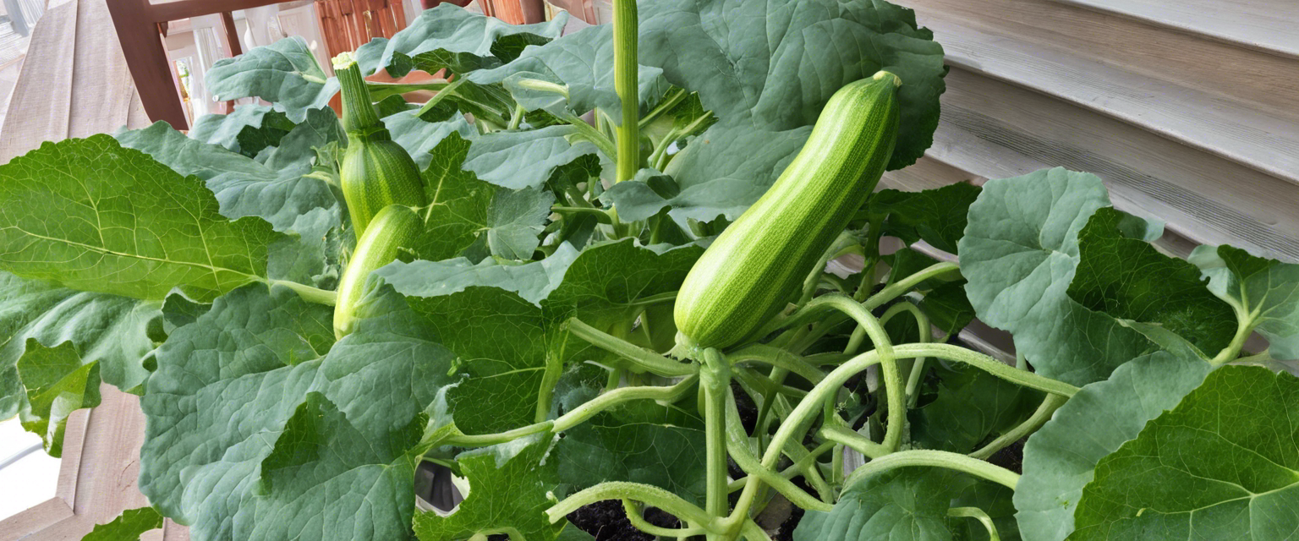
### What depth does the camera see the large green leaf at pixel (528,320) at?
Options: 0.407 meters | 0.665 meters
0.665 meters

### What's the as-the-crow-flies distance from the young zucchini at pixel (790,220) to the plant stem at pixel (577,412)?
Options: 0.172 meters | 0.254 meters
0.172 meters

### So how far away from us is the thick green stem at pixel (715,431) in this picture?
Options: 1.007 meters | 0.447 meters | 0.671 meters
0.671 meters

